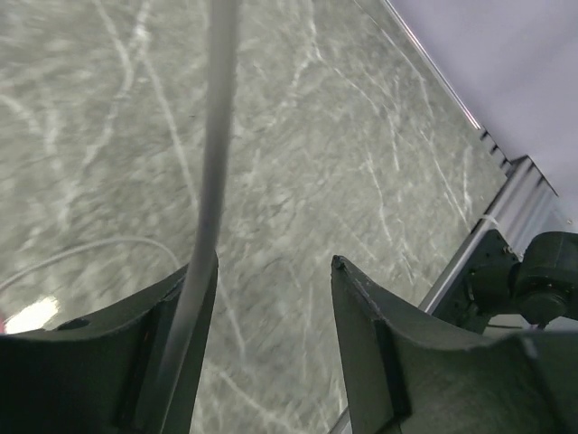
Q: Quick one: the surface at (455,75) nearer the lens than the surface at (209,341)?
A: no
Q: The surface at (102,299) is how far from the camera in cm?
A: Depth: 29.2 centimeters.
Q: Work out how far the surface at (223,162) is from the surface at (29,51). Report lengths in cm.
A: Looks like 19.6 centimeters.
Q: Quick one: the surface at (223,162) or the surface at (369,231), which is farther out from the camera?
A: The surface at (369,231) is further away.
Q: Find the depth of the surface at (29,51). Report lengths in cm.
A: Depth: 31.4 centimeters.
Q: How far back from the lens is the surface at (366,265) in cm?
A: The camera is 41.3 centimeters from the surface at (366,265).
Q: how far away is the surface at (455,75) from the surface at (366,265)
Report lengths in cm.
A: Best guess: 40.8 centimeters.
